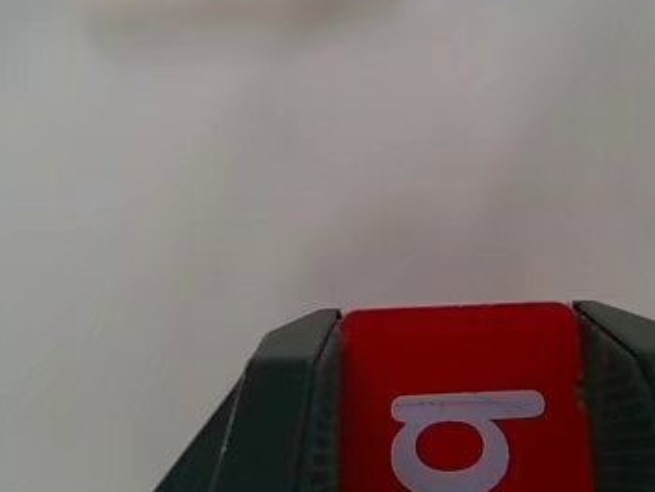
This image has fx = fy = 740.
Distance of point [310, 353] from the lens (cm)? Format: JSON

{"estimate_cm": 7.9}

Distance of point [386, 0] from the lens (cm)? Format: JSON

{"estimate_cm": 15.1}

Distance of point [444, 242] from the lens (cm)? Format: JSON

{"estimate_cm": 13.4}

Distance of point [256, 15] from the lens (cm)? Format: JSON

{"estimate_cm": 15.3}

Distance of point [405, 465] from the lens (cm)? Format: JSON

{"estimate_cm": 9.2}

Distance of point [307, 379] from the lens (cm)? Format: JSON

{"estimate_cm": 7.4}

